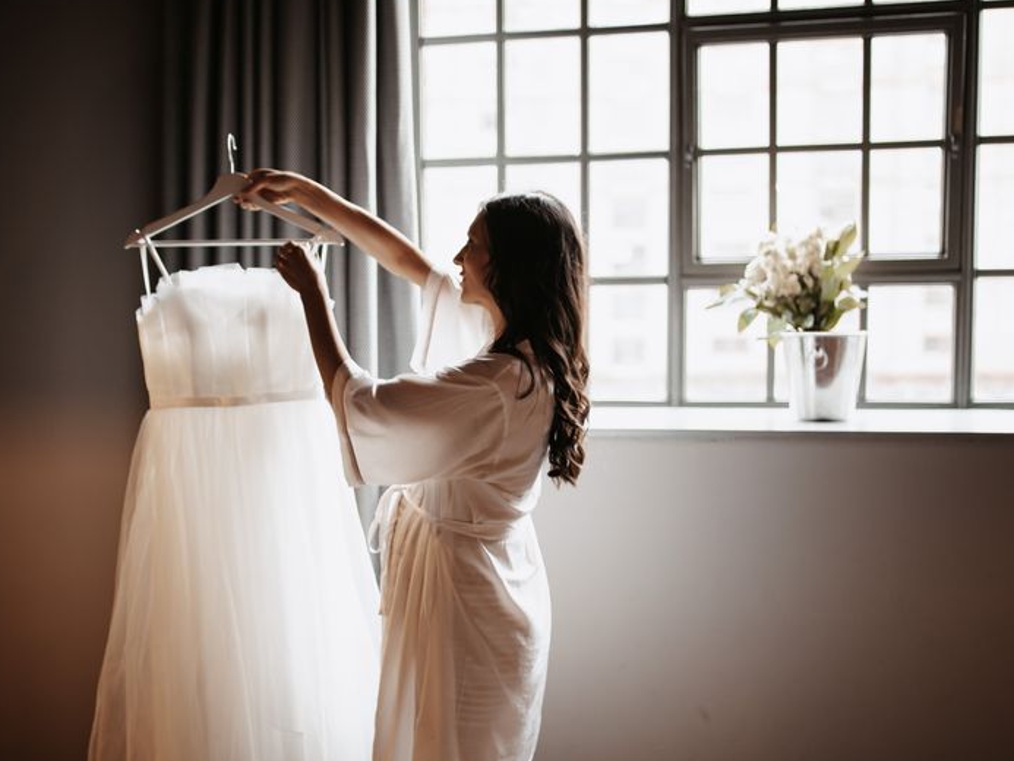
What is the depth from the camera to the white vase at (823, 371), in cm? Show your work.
Opposite edges: (823, 332), (823, 422)
Actual size across the line of sight ≈ 18.7 cm
Size in the image = 422 − 332 = 90 px
Focal length ≈ 1170 px
Depth = focal length × actual size / size in the image = 1170 × 18.7 / 90 = 243.1 cm
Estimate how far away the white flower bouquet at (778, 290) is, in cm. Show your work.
Opposite edges: (712, 300), (866, 300)
Actual size across the line of sight ≈ 31.6 cm
Size in the image = 866 − 712 = 154 px
Depth = focal length × actual size / size in the image = 1170 × 31.6 / 154 = 240.1 cm
